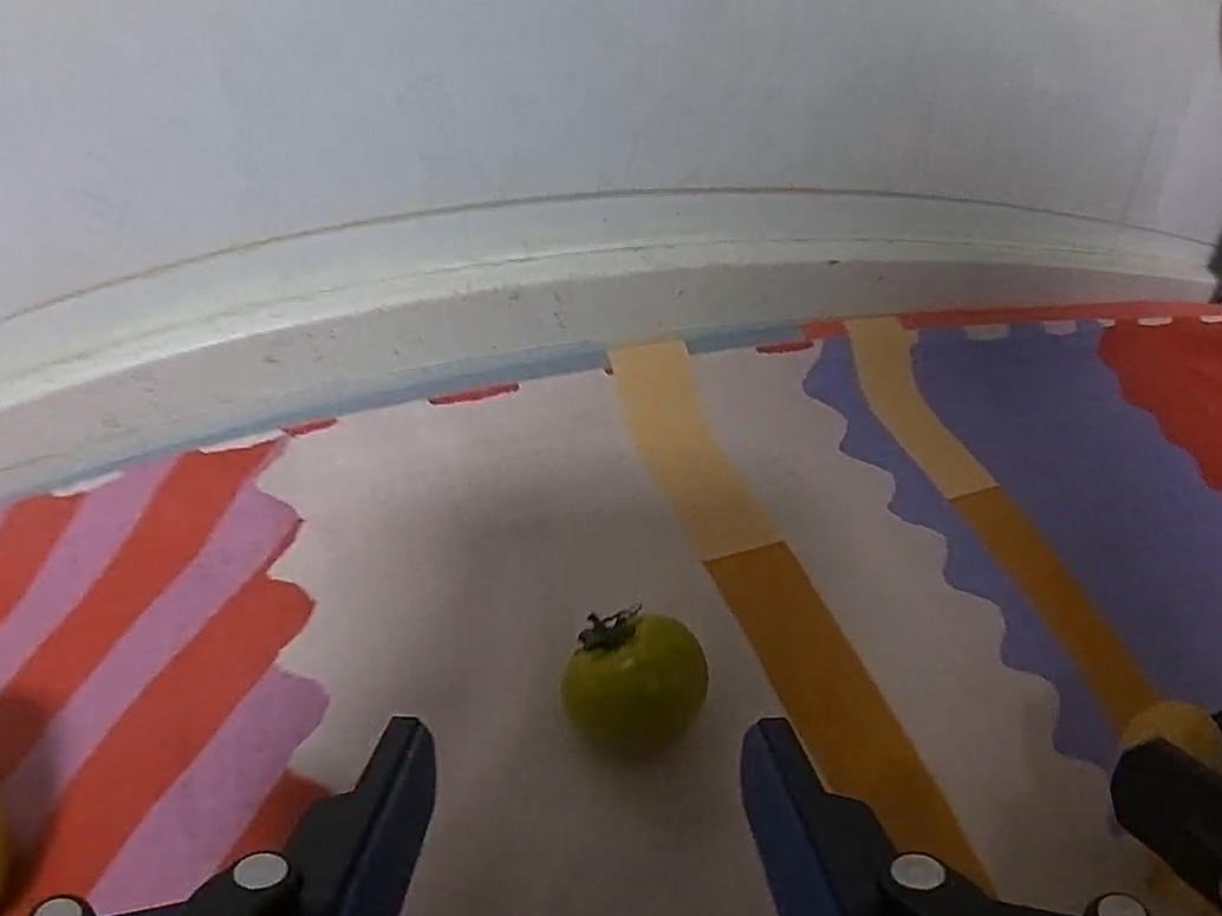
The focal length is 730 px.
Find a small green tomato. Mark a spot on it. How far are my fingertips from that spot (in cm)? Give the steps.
Where the fingertips would meet: pixel (585, 738), depth ≈ 13.1 cm
Small green tomato: pixel (634, 682), depth ≈ 13.4 cm
Ahead = object depth - fingertip depth = 13.4 - 13.1 = 0.3 cm
Right of the fingertips ≈ 0.9 cm
Down from the fingertips ≈ -1.0 cm
Total distance = sqrt(ahead^2 + right^2 + down^2) = sqrt(0.3^2 + 0.9^2 + (-1.0)^2) = 1.4 cm
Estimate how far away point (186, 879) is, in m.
0.121
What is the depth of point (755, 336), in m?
0.229
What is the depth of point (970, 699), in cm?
15.9
